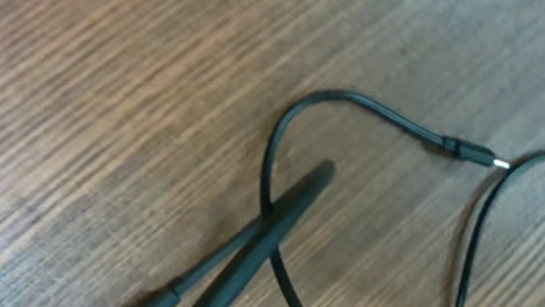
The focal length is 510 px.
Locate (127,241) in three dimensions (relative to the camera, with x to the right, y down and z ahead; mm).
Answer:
(-44, 28, 166)

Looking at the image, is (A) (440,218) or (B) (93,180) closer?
(B) (93,180)

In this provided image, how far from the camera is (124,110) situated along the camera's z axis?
163 millimetres

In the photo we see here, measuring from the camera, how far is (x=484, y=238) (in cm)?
19.7

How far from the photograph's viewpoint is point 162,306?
0.555ft

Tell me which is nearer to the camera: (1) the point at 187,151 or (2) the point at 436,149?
(1) the point at 187,151

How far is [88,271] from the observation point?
0.164m

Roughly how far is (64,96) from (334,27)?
0.288 ft

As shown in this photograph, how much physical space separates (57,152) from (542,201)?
18.4 cm

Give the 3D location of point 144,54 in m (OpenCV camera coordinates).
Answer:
(-0.038, -0.030, 0.163)

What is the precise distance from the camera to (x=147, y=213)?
6.57 inches

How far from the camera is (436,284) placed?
19.3 cm

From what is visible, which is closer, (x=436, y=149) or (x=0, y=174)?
(x=0, y=174)

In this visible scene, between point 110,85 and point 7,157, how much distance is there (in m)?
0.035

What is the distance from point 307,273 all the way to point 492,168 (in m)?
0.085

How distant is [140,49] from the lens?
0.534ft

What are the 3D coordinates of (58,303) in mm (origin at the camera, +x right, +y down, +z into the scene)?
(-64, 46, 163)

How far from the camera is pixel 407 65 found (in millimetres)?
183

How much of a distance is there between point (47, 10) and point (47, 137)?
0.036 metres

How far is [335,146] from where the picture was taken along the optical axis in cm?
17.9

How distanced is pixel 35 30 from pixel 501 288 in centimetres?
19.3
